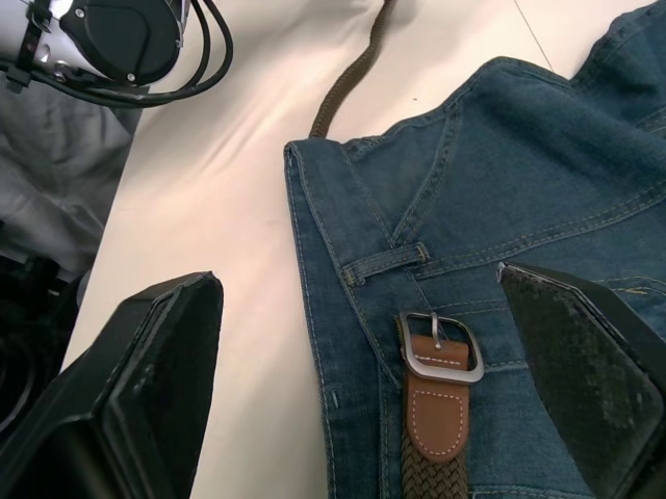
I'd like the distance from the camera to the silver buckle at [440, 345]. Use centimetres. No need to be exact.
20 cm.
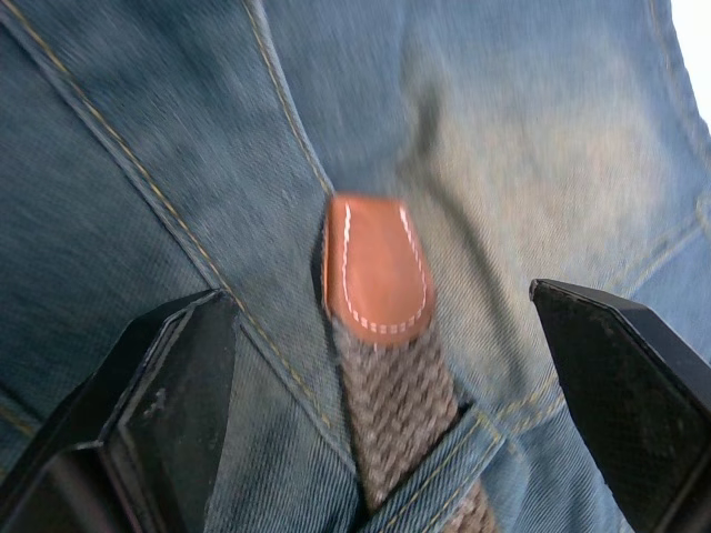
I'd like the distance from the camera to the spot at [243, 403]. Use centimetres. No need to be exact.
10 cm.
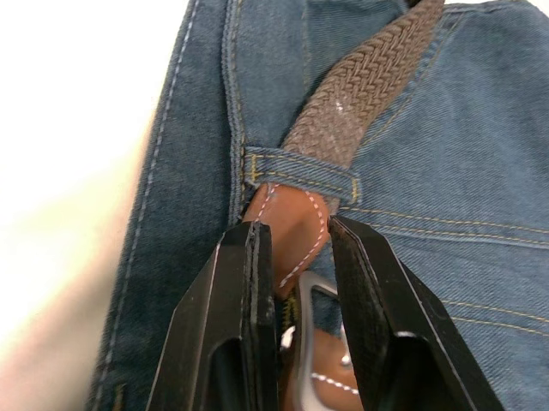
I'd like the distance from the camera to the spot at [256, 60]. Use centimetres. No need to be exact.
11 cm.
